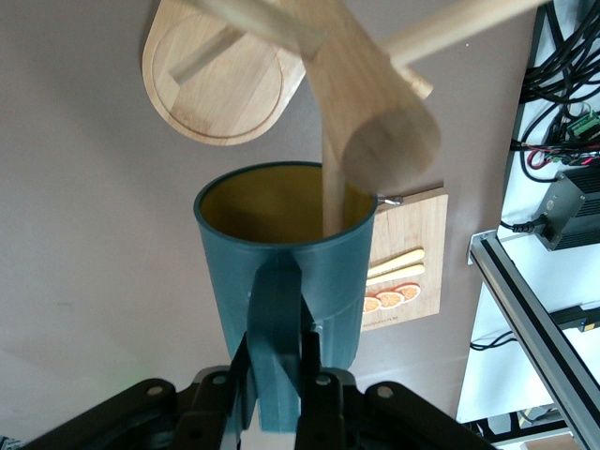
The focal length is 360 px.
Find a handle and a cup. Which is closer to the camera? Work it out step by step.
Handle: at (417, 269), depth ~ 59.0 cm
Cup: at (284, 280), depth ~ 12.6 cm
Comparison: 12.6 < 59.0
Closer: cup
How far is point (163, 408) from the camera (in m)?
0.11
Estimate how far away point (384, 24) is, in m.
0.34
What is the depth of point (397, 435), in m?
0.10
